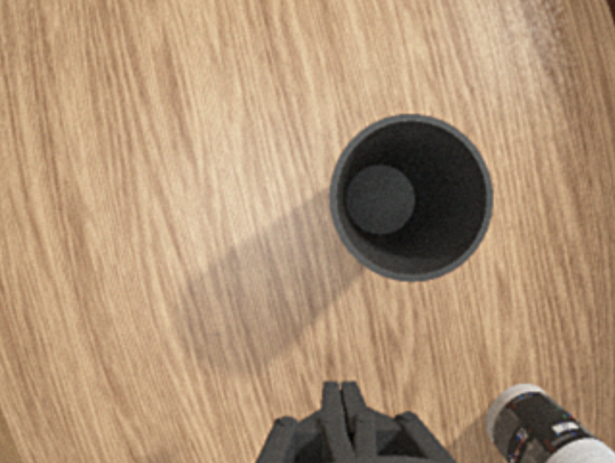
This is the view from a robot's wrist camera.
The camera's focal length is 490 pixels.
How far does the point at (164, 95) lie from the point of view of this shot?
11.7 inches

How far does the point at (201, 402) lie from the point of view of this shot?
12.1 inches

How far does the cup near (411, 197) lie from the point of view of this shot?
11.6 inches

